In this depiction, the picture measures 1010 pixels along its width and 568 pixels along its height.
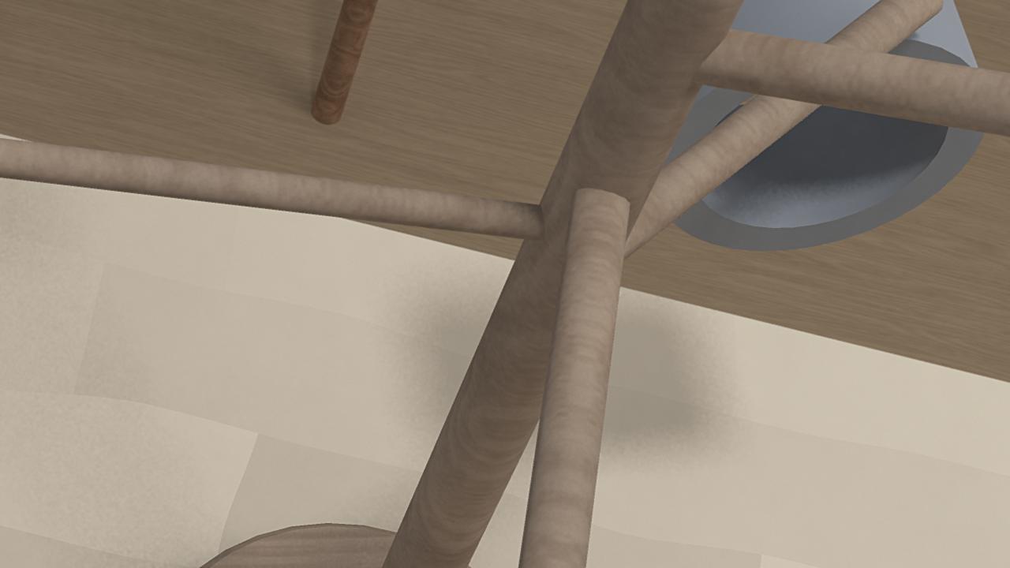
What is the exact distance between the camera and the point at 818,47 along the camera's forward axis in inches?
20.44

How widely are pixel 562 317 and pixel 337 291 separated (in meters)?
0.376

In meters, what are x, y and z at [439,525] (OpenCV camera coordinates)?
(-0.018, 0.066, 0.679)

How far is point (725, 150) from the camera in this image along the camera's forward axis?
2.059 ft

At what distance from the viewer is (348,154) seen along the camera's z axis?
2190mm

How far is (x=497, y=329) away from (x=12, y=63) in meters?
1.610

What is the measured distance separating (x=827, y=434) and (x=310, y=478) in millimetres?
200

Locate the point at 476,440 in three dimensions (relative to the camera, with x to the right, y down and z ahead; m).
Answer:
(-0.008, 0.041, 0.645)

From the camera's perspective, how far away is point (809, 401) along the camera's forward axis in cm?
93.1

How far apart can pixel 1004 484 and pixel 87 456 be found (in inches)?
13.53

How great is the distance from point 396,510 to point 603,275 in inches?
12.94

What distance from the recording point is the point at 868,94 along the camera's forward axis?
512mm

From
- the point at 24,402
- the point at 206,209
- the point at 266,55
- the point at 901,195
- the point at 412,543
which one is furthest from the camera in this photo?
the point at 266,55

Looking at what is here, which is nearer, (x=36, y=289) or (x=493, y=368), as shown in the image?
(x=493, y=368)

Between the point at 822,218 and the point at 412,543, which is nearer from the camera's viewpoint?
the point at 412,543

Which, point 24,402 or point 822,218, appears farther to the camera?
point 24,402

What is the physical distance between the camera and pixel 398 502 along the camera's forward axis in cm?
85.8

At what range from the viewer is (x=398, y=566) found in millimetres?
704

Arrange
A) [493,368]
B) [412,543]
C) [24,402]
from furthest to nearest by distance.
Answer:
[24,402] > [412,543] > [493,368]

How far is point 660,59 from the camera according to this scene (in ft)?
1.722

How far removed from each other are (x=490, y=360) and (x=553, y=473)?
120 mm

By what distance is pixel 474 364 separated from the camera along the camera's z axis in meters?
0.632

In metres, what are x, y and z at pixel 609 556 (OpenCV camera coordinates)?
(0.037, 0.096, 0.867)
